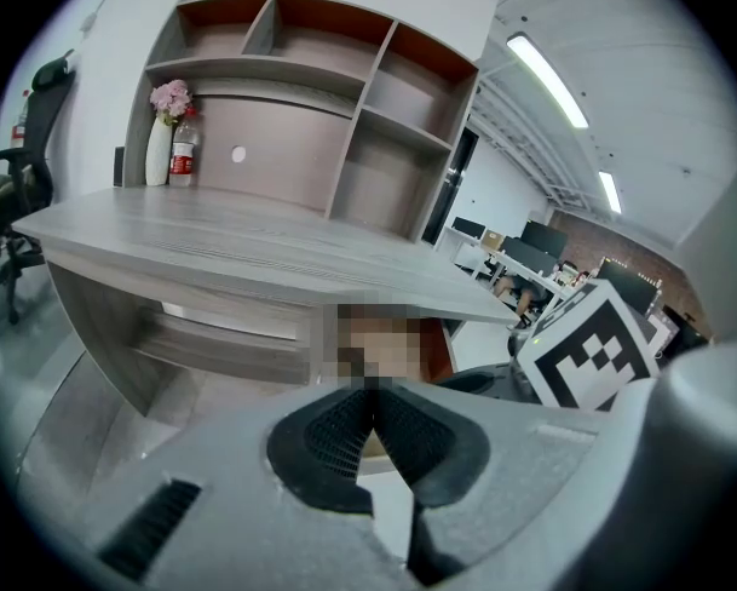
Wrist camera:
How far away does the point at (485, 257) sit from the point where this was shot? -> 103.9in.
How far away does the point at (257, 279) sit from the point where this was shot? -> 5.3in.
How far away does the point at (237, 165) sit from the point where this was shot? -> 15.3in.
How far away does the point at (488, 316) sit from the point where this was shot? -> 8.7in.
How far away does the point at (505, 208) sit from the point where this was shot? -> 128.2in.
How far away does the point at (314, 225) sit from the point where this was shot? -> 12.6in.
